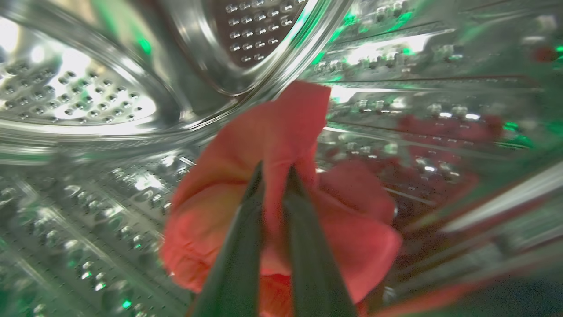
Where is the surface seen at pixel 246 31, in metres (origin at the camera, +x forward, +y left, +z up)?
(0.261, 0.041, 0.148)

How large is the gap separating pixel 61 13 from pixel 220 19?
147 mm

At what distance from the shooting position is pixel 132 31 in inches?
8.68

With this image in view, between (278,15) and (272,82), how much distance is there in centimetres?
8.9

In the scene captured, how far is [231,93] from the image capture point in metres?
0.327

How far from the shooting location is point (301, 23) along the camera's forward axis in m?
0.277

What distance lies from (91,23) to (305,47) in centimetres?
23.9

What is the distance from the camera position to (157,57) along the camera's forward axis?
252 mm

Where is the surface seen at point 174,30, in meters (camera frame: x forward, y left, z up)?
(0.232, 0.114, 0.133)

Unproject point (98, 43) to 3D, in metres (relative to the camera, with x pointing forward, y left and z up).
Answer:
(0.219, 0.191, 0.115)

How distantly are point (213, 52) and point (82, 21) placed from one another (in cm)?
13.0

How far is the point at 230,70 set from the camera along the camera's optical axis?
0.975 feet

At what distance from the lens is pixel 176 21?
8.92 inches

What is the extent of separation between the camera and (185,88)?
0.295 metres

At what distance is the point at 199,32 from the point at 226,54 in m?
0.043

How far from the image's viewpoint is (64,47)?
21.1 cm

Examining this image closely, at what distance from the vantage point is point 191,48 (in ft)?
0.843
